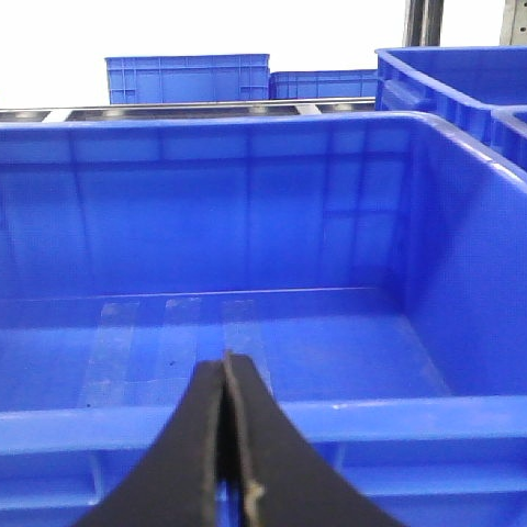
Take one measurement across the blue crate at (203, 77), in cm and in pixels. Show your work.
Real size: about 32.2 cm
Opposite edges: (108, 80), (268, 77)
Size in pixels = sqrt((268 - 108)^2 + (80 - 77)^2) = 160 px
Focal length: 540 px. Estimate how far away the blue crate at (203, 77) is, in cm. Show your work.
Depth = focal length * real size / size in pixels = 540 * 32.2 / 160 = 108.7 cm
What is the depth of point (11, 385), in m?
0.377
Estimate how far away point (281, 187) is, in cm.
42.3
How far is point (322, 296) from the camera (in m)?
0.458
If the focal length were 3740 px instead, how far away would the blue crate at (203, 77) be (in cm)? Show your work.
Depth = focal length * real size / size in pixels = 3740 * 32.2 / 160 = 752.7 cm
